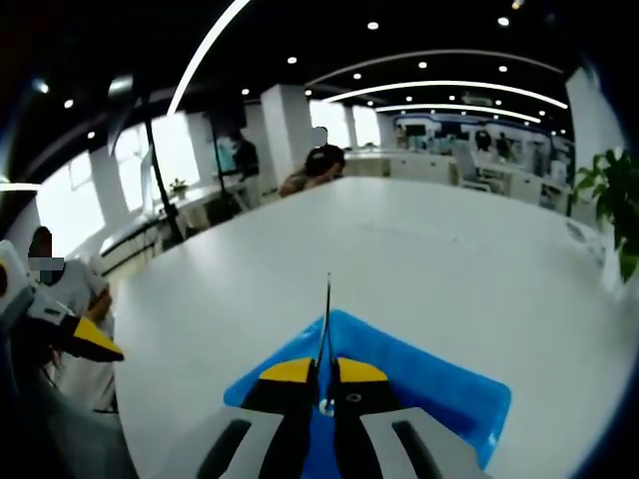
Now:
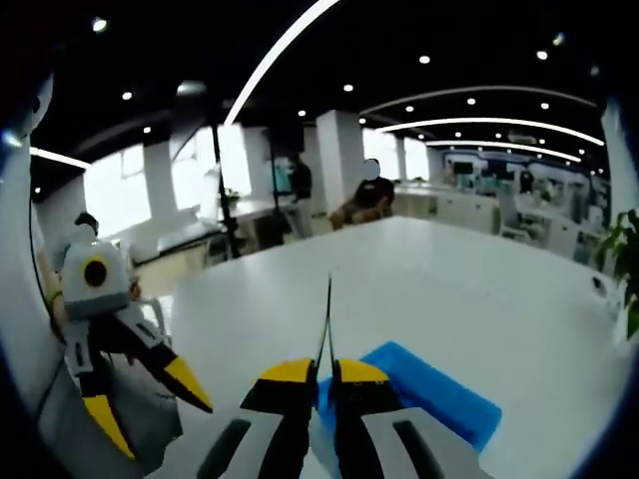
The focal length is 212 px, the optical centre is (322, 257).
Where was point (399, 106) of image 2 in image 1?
[347, 74]
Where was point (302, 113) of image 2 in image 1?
[245, 91]
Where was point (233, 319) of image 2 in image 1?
[169, 311]
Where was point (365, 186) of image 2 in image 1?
[314, 155]
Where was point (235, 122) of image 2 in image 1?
[177, 110]
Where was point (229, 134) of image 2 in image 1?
[172, 123]
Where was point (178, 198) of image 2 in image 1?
[127, 199]
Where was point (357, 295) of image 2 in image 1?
[303, 261]
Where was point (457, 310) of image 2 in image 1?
[425, 263]
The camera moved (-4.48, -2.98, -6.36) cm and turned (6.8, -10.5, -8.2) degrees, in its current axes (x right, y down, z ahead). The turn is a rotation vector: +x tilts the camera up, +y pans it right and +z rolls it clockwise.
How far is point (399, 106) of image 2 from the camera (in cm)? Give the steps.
Match in image 1: (347, 74)
Lens distortion: too large to triangulate
Depth by eye ≈ 347.2 cm
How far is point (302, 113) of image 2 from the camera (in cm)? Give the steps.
Match in image 1: (245, 91)
Lens distortion: too large to triangulate
Depth by eye ≈ 375.2 cm
